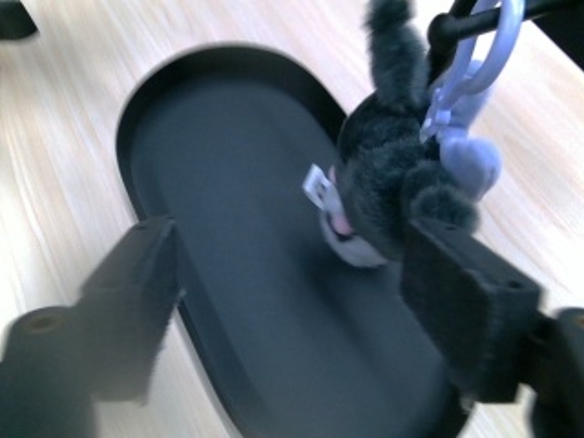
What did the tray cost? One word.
Unknown
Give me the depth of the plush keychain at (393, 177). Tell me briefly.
About 17.8 cm.
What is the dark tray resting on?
The dark tray is on a light wood-look surface.
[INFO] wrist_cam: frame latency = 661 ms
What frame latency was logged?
The logged frame latency was 661 ms.
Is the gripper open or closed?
The gripper is open.
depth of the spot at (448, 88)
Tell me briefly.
Its depth is about 17.1 cm.
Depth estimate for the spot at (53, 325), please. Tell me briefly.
Roughly 6.2 cm from the viewpoint.
